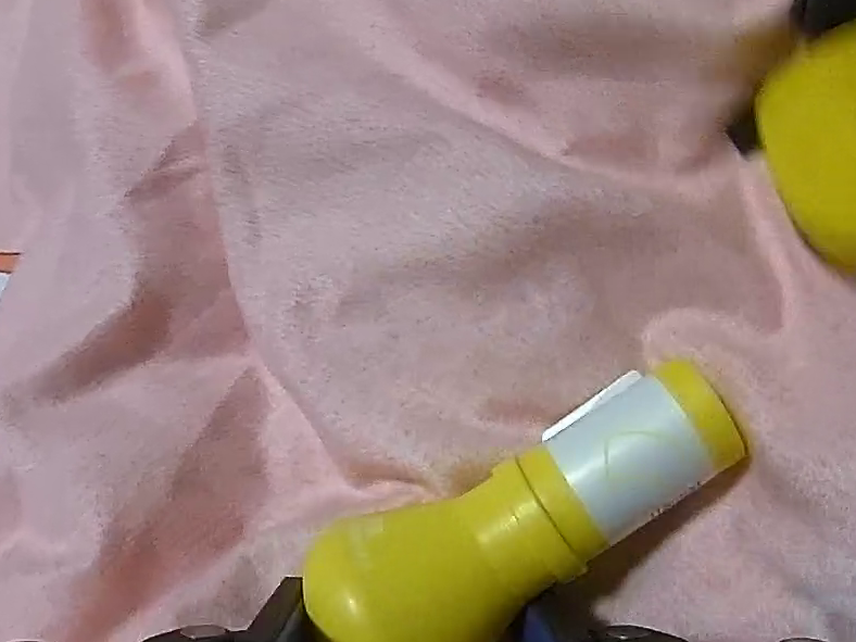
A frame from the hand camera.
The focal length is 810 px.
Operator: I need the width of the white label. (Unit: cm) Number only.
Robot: 2
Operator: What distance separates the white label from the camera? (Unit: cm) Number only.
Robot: 13
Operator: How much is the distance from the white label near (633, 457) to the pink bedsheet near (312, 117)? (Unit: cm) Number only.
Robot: 10
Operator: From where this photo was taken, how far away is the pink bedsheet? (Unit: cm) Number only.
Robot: 17
